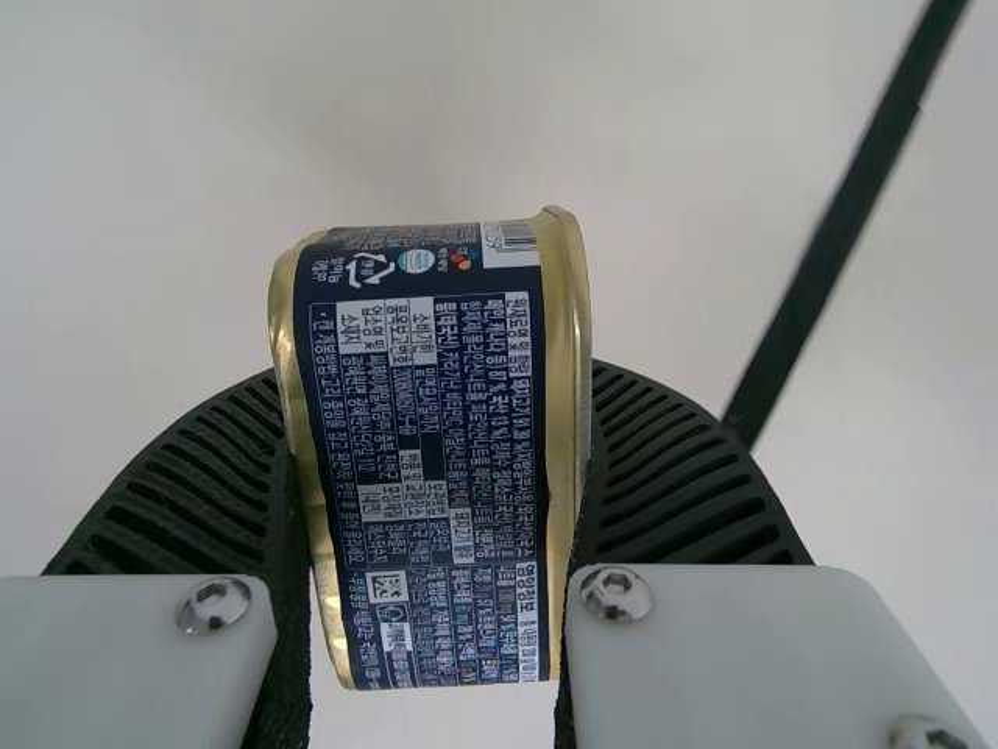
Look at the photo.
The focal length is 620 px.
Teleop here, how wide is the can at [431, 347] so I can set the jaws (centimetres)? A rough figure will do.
I'd estimate 4 centimetres.
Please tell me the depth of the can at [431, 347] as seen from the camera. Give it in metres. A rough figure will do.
0.09 metres, roughly.
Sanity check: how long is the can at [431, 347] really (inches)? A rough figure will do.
I'd guess 3 inches.
